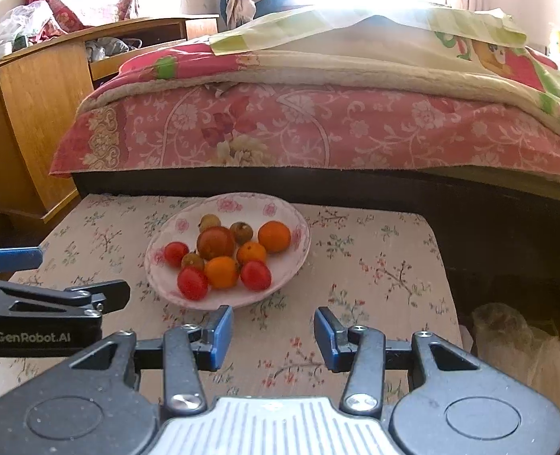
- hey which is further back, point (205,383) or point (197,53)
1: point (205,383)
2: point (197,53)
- 2
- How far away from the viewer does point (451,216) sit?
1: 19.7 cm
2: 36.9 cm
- 2
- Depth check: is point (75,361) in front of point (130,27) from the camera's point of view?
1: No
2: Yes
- 2
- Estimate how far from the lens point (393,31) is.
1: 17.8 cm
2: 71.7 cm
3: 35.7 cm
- 3
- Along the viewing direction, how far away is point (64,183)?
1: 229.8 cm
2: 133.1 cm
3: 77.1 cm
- 3
